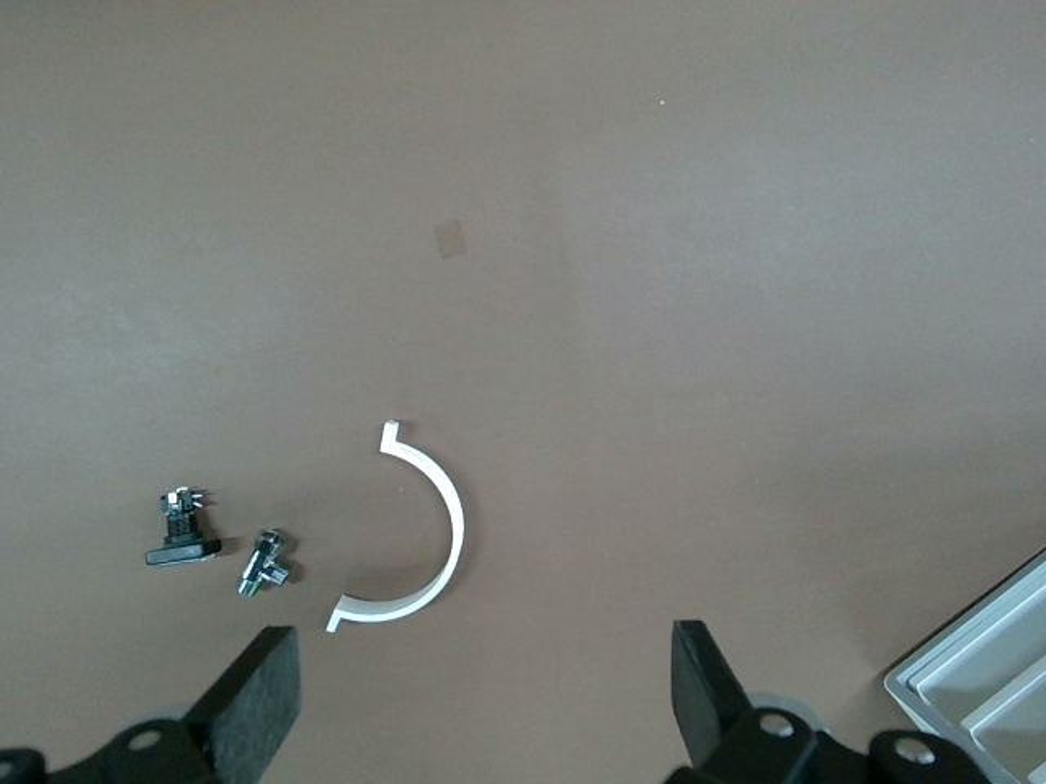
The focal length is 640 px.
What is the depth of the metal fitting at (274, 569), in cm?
54.6
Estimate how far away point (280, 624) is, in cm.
57.4
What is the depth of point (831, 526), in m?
0.571
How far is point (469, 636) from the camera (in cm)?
57.7
